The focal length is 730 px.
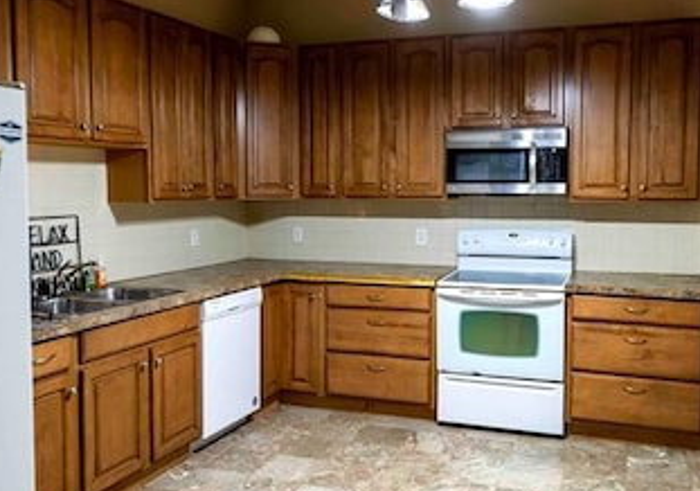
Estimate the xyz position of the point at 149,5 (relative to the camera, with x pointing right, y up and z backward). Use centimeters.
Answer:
(-118, 141, -429)

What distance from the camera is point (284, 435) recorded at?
4214 mm

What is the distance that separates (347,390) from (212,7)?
2.70 m

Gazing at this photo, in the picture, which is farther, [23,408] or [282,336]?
[282,336]

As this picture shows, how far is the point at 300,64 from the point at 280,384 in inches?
82.4

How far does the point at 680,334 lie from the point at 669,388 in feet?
0.98

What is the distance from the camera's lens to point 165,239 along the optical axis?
4.48 meters

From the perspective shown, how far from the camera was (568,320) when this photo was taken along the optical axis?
409cm

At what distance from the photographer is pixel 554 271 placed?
4560 mm

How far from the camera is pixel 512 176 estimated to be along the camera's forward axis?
174 inches

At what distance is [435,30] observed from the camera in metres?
4.83

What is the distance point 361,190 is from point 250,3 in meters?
1.70

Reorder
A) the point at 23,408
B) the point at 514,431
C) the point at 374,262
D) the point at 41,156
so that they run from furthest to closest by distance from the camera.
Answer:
the point at 374,262
the point at 514,431
the point at 41,156
the point at 23,408

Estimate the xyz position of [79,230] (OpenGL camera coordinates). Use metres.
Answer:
(-1.40, 0.08, -3.80)

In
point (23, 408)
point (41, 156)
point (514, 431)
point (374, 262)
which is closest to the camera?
point (23, 408)

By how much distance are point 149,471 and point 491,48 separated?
3.04m

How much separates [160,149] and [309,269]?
1.32m

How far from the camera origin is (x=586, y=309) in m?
4.04

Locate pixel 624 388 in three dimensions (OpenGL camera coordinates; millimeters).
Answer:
(1492, -775, -4019)

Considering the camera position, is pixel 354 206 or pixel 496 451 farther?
pixel 354 206

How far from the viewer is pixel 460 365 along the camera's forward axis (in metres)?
4.31

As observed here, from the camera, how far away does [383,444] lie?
4.07 metres

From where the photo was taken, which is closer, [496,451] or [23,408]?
[23,408]
